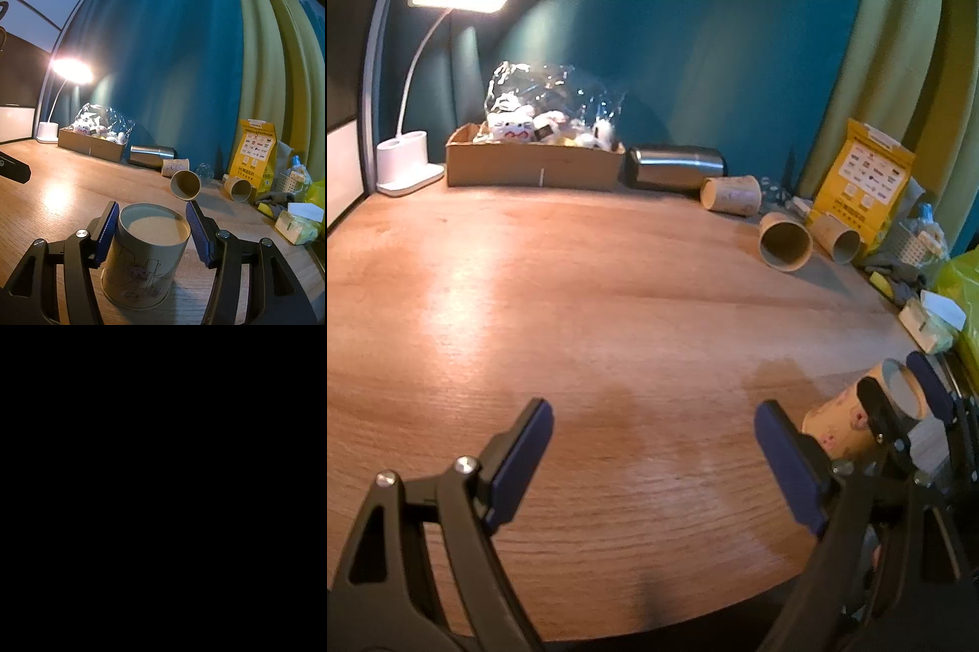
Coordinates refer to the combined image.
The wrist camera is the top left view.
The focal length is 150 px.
Does the cup at [144, 254] lie beyond 3.8cm of the camera?
1. Yes
2. No
1.
Would you say the wooden tabletop at [54, 180] sits under 10cm away from the camera?
1. No
2. Yes
1.
How far from the camera would you say the point at [197, 165] is?
1. 31.8cm
2. 63.2cm
2.
Depth of the point at [175, 137] minus depth of the point at [199, 275]?
1. 23.6cm
2. 46.6cm
3. 11.9cm
2.
